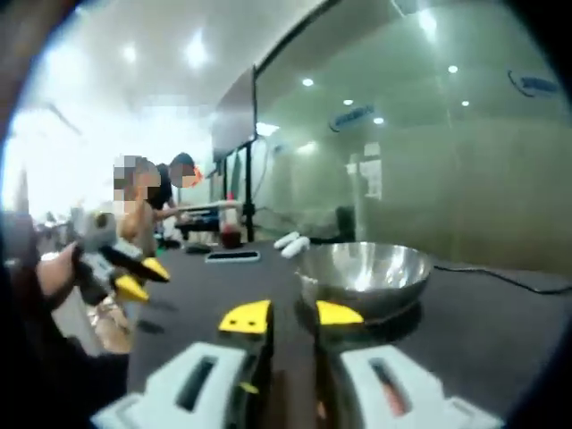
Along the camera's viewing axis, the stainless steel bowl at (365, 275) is 29.4cm out.
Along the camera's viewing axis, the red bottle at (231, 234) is 68.5cm out.
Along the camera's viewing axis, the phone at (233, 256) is 55.3cm out.
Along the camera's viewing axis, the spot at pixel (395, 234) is 60.4cm out.
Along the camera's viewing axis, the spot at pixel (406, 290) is 15.3cm out.
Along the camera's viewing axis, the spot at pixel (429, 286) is 29.2cm out.
